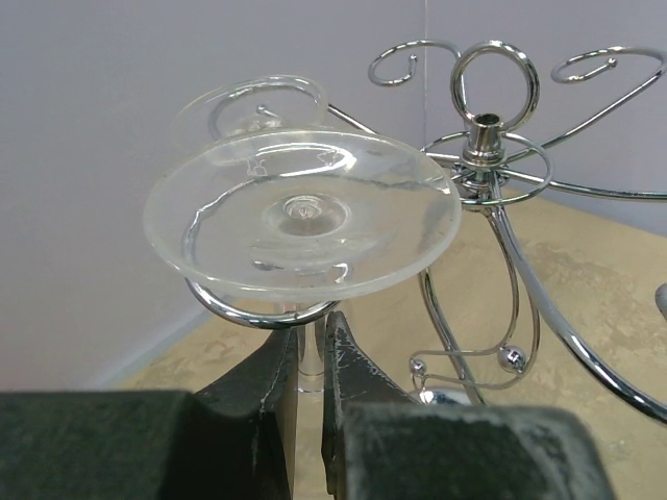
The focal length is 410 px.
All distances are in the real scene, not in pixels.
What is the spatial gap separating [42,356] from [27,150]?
0.229 metres

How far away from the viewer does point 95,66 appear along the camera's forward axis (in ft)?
1.252

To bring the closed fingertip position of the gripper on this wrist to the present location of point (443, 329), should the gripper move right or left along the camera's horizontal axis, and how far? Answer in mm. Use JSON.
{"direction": "right", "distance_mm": 78}

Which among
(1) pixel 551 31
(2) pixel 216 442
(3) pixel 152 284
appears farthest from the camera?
(1) pixel 551 31

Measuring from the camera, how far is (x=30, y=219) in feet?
1.283

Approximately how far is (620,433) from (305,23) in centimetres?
58.8

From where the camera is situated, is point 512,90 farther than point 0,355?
Yes

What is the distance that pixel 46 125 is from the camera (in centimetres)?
37.2

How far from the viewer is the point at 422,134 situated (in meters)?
0.827

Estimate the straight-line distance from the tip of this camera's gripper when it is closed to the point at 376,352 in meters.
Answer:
0.355

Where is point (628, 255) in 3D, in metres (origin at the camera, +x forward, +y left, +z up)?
(0.551, -0.399, -0.003)

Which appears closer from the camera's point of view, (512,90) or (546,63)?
(546,63)

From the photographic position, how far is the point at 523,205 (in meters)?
0.661

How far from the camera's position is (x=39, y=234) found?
40.1 centimetres

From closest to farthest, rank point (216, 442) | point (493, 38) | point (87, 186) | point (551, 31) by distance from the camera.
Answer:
point (216, 442) → point (87, 186) → point (551, 31) → point (493, 38)

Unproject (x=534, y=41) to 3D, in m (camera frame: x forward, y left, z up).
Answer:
(0.589, -0.287, 0.313)

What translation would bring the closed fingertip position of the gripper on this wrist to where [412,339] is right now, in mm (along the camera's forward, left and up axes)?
(347, -98, -79)

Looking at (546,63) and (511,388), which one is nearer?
(511,388)

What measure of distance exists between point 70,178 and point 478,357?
1.561 ft

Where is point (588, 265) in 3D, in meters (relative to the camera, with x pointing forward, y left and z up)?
(0.547, -0.340, -0.016)

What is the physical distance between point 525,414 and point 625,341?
20.89 inches

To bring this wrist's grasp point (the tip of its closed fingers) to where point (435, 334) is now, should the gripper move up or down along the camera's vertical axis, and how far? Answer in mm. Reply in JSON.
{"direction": "down", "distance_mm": 74}

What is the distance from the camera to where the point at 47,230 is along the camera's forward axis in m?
0.405

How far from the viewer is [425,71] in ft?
2.465

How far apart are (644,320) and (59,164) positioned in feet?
2.159

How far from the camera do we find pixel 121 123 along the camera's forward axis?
0.417 metres

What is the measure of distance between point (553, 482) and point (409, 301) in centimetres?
51.8
